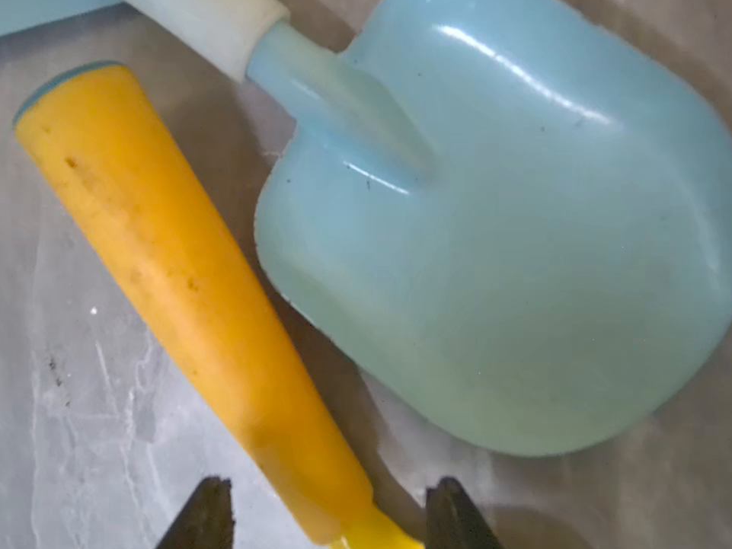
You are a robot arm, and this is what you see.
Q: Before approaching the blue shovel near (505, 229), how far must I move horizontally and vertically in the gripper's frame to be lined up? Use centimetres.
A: right 3.7 centimeters, then up 3.8 centimeters
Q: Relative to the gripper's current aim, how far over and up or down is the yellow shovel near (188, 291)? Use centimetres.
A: left 2.7 centimeters, then up 2.9 centimeters
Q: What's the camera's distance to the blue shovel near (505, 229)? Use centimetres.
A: 10.6 centimeters
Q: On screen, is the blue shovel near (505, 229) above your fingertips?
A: yes
